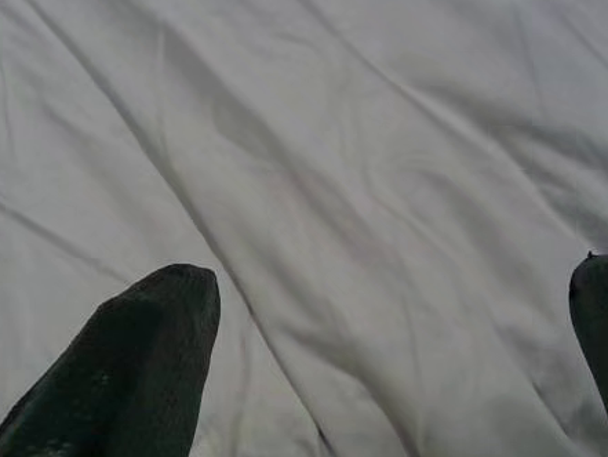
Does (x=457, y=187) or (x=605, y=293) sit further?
(x=457, y=187)

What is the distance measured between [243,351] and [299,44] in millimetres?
158

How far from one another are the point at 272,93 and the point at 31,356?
0.16m

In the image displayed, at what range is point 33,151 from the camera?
275mm

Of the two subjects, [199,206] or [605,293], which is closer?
[605,293]

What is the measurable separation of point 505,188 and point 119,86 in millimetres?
194

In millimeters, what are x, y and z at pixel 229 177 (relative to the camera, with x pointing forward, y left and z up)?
(262, 34, 23)

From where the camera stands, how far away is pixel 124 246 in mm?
253

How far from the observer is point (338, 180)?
0.850ft

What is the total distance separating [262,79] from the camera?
0.28 m

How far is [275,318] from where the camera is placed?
238 mm

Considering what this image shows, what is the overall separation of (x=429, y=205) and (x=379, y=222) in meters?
0.03

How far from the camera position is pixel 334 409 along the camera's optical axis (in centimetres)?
23.0

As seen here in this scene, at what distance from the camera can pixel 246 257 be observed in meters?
0.25

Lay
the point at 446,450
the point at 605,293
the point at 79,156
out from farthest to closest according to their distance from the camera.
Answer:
the point at 79,156, the point at 446,450, the point at 605,293

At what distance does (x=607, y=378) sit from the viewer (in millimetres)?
85

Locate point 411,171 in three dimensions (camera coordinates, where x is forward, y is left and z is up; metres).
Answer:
(0.259, -0.050, 0.026)

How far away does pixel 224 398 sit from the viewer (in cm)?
23.0

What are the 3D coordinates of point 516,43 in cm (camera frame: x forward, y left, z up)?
(27.6, -10.8, 9.4)

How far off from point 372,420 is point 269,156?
4.98 inches

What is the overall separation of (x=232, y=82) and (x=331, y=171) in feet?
0.23

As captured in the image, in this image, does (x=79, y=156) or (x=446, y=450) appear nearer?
(x=446, y=450)

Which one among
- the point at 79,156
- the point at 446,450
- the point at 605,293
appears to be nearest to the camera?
the point at 605,293
